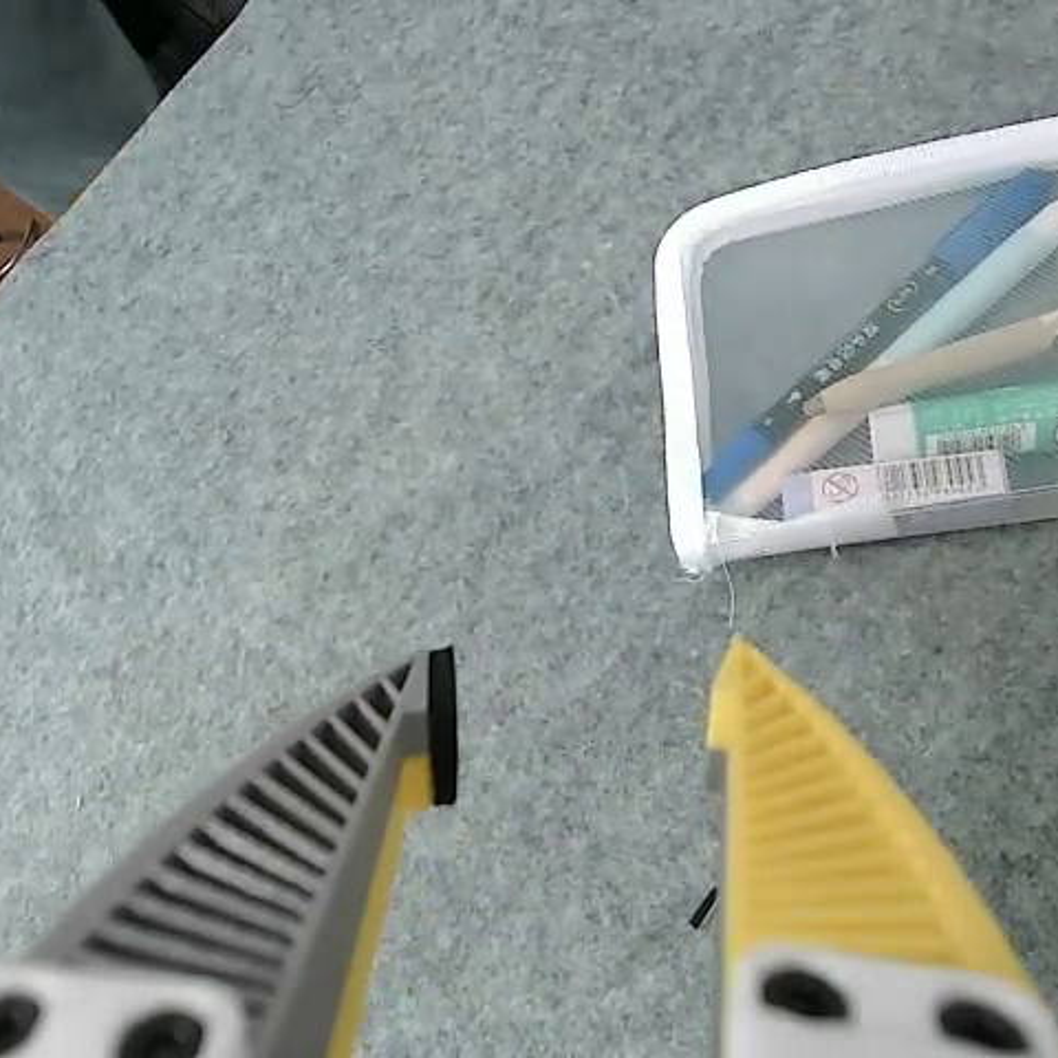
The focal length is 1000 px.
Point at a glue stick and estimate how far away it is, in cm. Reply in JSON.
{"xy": [1048, 413], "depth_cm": 28.3}
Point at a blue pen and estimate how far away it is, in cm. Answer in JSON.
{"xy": [907, 307], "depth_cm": 31.5}
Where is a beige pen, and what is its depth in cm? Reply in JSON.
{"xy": [1037, 342], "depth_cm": 29.7}
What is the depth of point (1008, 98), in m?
0.322
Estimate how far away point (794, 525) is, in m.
0.300
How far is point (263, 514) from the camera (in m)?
0.392
